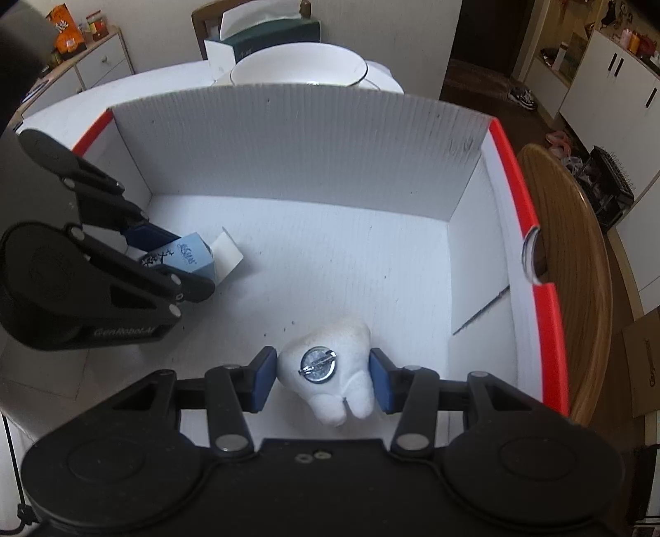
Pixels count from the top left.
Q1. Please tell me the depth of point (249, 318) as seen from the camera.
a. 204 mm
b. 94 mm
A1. a. 204 mm

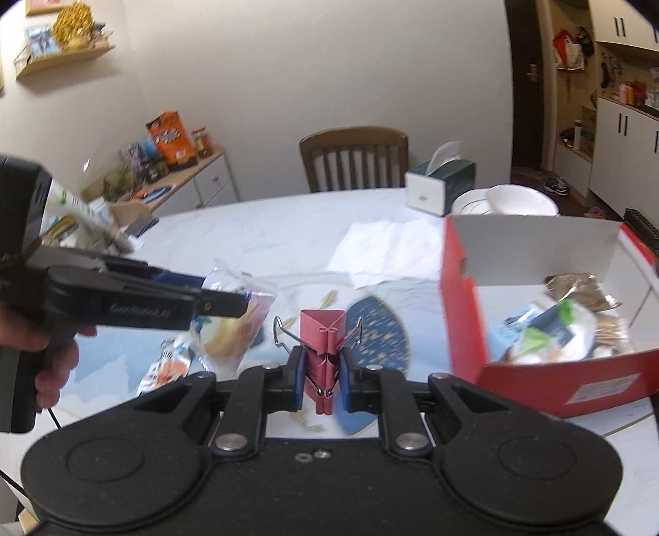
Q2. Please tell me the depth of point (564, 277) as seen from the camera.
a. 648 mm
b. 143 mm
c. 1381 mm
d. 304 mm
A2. d. 304 mm

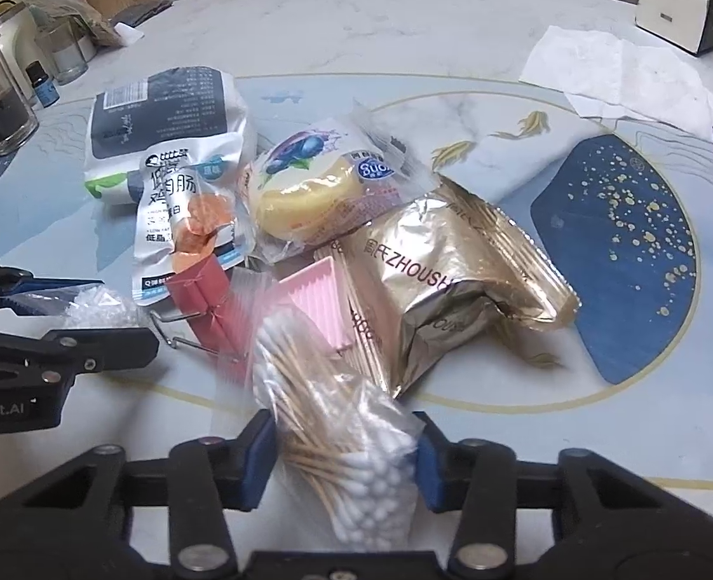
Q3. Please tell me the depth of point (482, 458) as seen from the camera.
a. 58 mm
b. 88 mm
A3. b. 88 mm

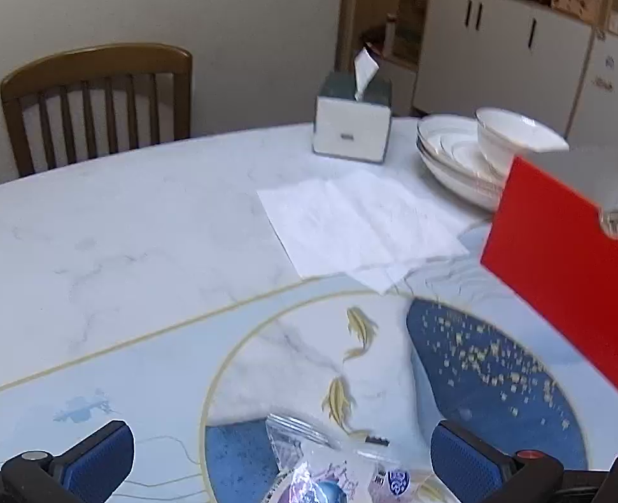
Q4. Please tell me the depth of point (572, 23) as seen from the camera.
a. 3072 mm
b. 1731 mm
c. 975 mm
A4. b. 1731 mm

